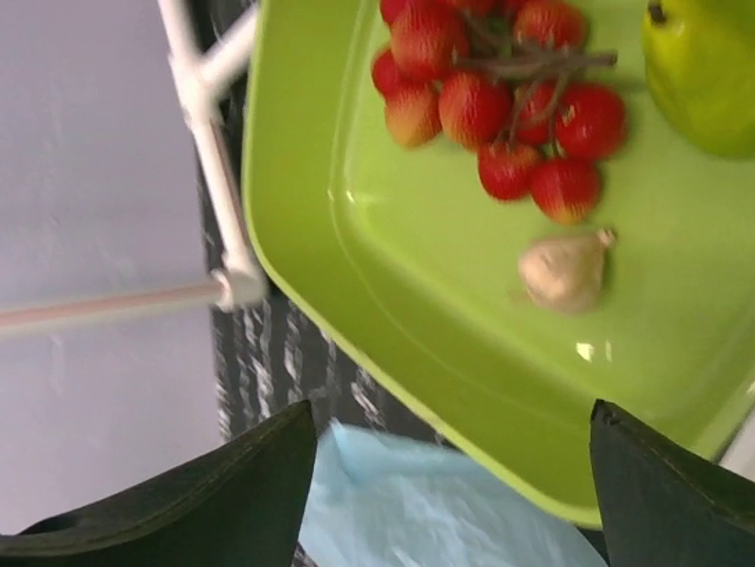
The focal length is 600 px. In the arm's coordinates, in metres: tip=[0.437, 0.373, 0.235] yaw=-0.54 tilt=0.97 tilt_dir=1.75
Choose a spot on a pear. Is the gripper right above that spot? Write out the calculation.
Pear: at (740, 54)
Where the gripper would land: (728, 310)
Gap right in the picture ≈ 0.022 m
Gap up in the picture ≈ 0.103 m
Picture right, in the arm's axes = (cos(yaw), sin(yaw)) = (cos(-0.54), sin(-0.54)) = (0.858, -0.514)
Picture up, in the arm's axes = (-sin(yaw), cos(yaw)) = (0.514, 0.858)
Move = gap right · picture right + gap up · picture up = 0.022 · (0.858, -0.514) + 0.103 · (0.514, 0.858) = (0.072, 0.077) m
Target = tip + move = (0.437, 0.373) + (0.072, 0.077) = (0.509, 0.450) m
Distance to move = √(0.072² + 0.077²) = 0.105 m
Lined up (within 0.02 m)? 0.105 ≥ 0.02, so no
